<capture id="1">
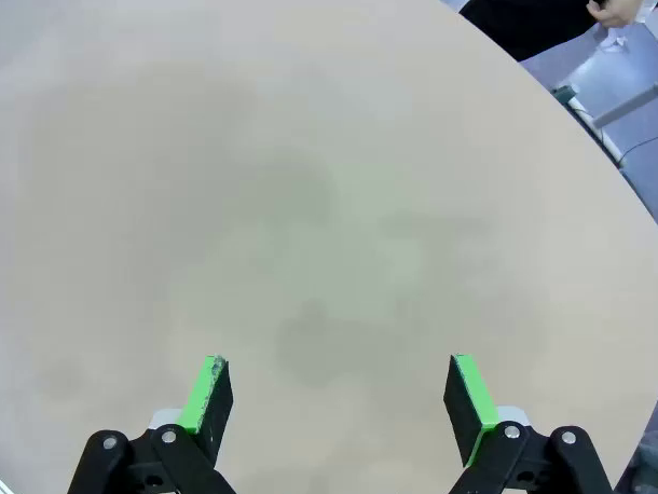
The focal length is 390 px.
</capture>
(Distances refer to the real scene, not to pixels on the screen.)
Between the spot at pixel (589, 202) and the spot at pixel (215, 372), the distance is 13.7 inches.
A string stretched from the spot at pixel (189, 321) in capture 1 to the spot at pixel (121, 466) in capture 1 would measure 6.5 inches.
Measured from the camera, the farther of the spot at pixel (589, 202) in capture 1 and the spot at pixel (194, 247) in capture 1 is the spot at pixel (589, 202) in capture 1.
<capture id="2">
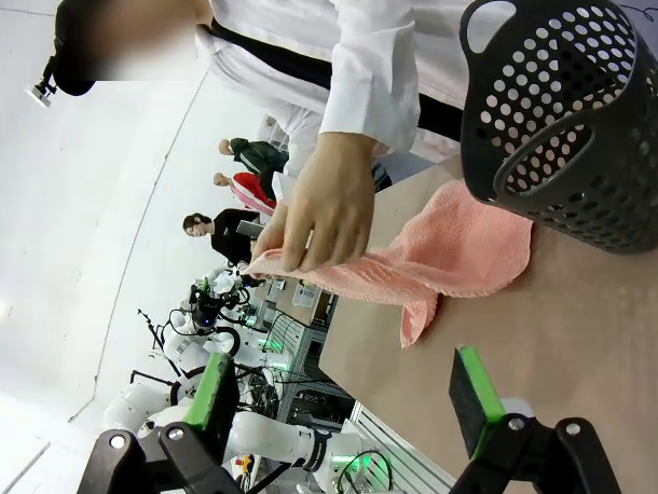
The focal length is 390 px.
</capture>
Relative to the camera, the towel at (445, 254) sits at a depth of 27.2 inches.
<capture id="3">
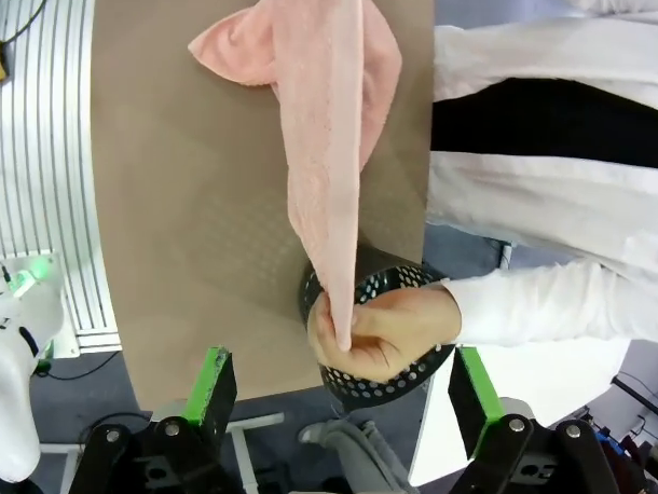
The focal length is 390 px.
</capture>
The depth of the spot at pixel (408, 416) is 83.6 inches.
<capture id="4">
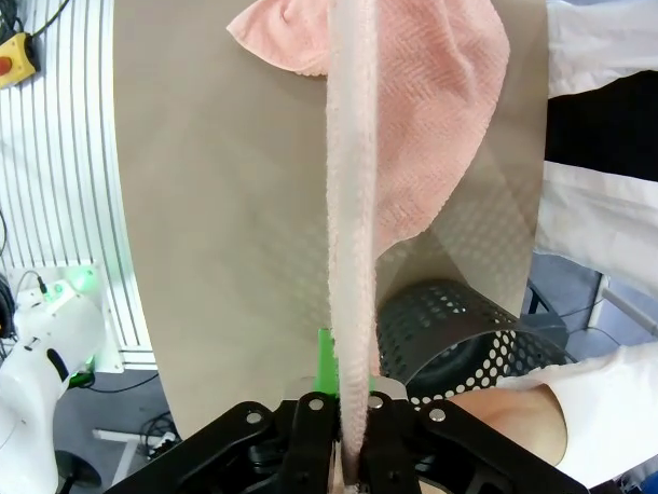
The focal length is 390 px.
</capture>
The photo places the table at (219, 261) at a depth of 20.2 inches.
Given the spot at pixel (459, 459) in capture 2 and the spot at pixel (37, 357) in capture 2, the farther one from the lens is the spot at pixel (37, 357) in capture 2.
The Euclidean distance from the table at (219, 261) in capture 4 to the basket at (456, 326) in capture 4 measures 12.3 inches.
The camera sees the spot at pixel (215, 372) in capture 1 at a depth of 4.8 inches.
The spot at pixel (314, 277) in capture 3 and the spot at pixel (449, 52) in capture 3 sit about 18.6 inches from each other.
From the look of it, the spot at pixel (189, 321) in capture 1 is 9.4 inches from the camera.
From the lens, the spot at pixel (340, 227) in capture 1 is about 10.4 inches away.
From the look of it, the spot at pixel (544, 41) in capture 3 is 17.6 inches from the camera.
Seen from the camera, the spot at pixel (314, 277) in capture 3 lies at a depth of 25.4 inches.
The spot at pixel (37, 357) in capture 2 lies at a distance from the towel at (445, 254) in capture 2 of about 214.3 inches.
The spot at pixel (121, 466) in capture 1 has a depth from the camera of 3.1 inches.
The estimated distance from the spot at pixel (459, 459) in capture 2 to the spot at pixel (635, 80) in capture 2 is 20.6 inches.
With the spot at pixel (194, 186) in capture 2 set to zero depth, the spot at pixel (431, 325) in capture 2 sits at -159.1 inches.
